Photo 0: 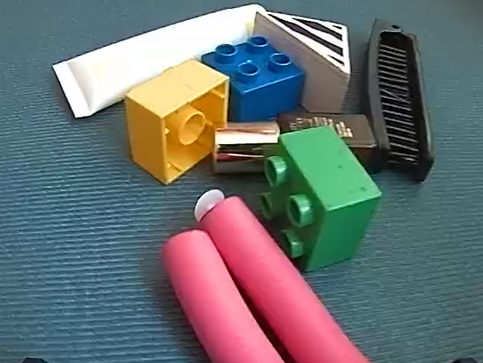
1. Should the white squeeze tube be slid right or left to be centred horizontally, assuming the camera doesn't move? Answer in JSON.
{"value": "right"}
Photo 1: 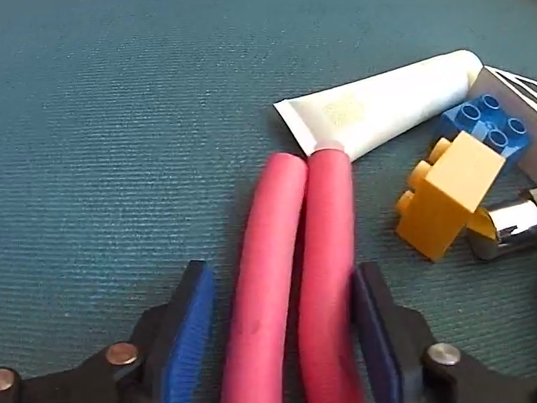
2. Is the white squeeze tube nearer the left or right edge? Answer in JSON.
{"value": "right"}
